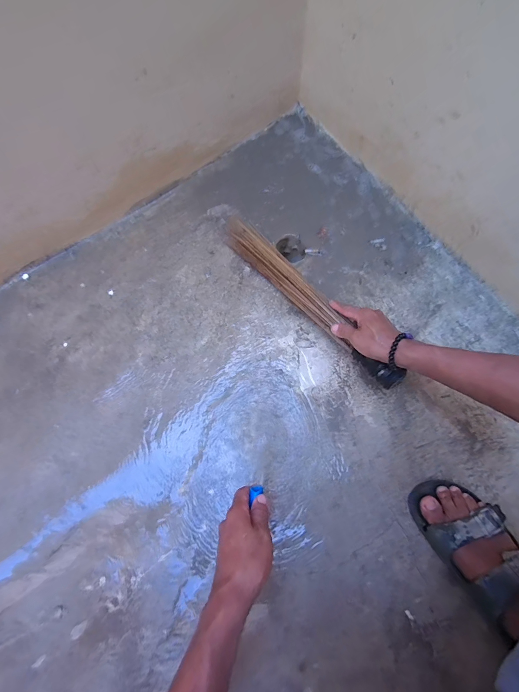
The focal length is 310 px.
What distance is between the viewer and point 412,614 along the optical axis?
436 mm

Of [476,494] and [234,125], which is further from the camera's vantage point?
[234,125]

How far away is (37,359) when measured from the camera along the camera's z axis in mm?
578

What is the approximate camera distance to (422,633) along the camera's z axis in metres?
0.43

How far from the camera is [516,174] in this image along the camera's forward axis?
439 mm

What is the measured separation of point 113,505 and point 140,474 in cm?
6.2

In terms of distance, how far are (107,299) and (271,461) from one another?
448 mm

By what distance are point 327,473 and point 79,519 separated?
0.41m

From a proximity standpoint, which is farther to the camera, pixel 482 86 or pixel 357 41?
pixel 357 41

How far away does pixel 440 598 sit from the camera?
44.0cm

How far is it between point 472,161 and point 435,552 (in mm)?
606

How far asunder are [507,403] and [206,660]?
1.302 ft

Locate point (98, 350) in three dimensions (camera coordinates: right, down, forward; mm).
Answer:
(-309, 9, 587)

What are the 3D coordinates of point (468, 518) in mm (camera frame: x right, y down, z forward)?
(302, 249, 441)

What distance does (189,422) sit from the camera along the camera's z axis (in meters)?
0.54

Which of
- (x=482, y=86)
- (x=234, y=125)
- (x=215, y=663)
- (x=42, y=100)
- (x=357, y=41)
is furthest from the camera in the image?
(x=234, y=125)

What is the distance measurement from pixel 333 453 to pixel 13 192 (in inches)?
27.54

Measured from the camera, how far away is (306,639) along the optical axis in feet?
1.42

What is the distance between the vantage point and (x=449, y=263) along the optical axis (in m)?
0.61

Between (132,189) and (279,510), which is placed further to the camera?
(132,189)

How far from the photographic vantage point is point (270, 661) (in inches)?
16.61

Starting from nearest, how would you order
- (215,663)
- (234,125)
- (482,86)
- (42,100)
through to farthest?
(215,663), (482,86), (42,100), (234,125)

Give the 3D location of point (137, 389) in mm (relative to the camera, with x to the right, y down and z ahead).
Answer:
(-223, 79, 558)
